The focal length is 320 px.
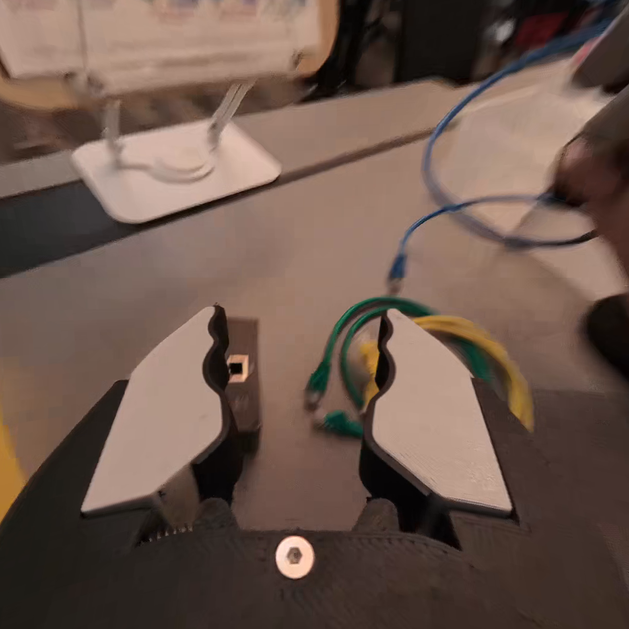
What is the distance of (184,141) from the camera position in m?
0.457

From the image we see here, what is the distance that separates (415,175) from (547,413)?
14.91 inches

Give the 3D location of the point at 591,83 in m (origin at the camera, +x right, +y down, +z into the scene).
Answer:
(0.150, -0.125, 0.189)

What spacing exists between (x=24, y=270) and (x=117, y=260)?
0.079 m

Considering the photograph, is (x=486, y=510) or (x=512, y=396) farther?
(x=512, y=396)

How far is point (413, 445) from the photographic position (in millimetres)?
71

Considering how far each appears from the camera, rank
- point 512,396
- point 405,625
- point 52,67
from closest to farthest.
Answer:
1. point 405,625
2. point 52,67
3. point 512,396

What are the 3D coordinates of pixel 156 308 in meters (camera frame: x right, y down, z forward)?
(-0.150, -0.005, 0.302)

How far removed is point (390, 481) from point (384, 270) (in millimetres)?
336

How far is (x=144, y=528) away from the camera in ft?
0.181

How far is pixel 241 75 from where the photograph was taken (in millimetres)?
309

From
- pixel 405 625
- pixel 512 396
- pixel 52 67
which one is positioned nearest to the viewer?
pixel 405 625

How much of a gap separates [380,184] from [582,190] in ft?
0.975

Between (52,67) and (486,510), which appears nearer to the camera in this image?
(486,510)

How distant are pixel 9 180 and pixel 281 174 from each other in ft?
1.042

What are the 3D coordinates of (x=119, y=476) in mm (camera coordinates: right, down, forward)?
(-40, 33, 62)

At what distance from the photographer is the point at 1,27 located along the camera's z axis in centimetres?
21.4

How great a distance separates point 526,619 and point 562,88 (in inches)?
27.53

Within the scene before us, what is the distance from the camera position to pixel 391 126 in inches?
23.74

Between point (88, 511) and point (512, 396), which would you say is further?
point (512, 396)

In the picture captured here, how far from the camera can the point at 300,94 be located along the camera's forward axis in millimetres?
2278

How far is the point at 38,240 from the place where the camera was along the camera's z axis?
0.325 metres

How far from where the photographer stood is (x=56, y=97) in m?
0.247
